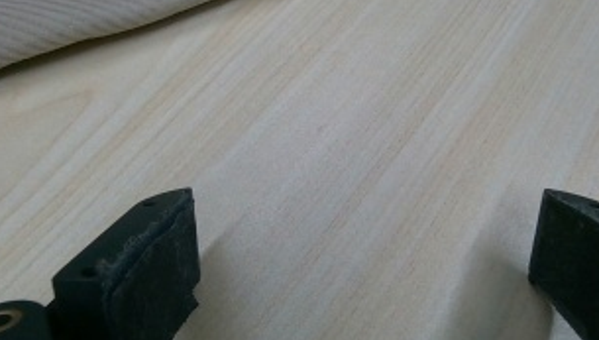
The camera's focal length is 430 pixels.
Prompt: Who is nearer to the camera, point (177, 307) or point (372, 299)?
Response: It looks like point (177, 307) is nearer.

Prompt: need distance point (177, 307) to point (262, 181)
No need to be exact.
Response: Straight line: 2 inches.

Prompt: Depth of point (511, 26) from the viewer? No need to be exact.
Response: 6 inches, roughly.

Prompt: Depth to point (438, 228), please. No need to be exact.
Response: Point (438, 228) sits about 4 inches away.

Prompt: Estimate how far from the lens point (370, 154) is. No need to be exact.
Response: I'd estimate 5 inches.

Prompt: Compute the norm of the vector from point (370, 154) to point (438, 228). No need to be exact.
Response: They're about 1 inch apart.

